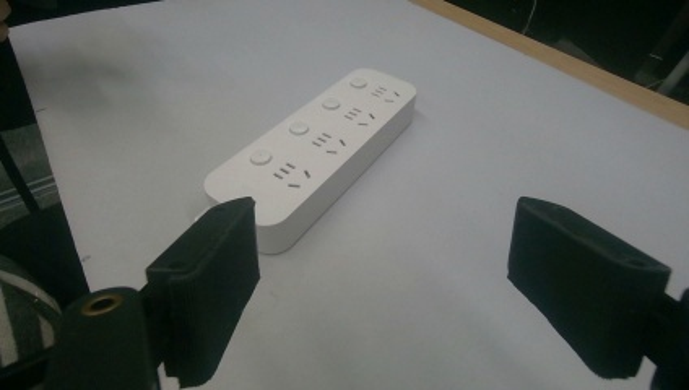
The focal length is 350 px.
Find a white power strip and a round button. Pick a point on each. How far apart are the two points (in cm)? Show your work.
White power strip: pixel (299, 166), depth ≈ 24.6 cm
Round button: pixel (262, 156), depth ≈ 24.8 cm
Gap across the image ≈ 2.7 cm
Depth gap = 24.8 - 24.6 = 0.2 cm
Total distance = √(gap across the image² + depth gap²) = √(2.7² + 0.2²) = 2.7 cm
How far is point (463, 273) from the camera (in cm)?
23.2
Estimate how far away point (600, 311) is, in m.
0.069
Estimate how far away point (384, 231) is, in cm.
25.2
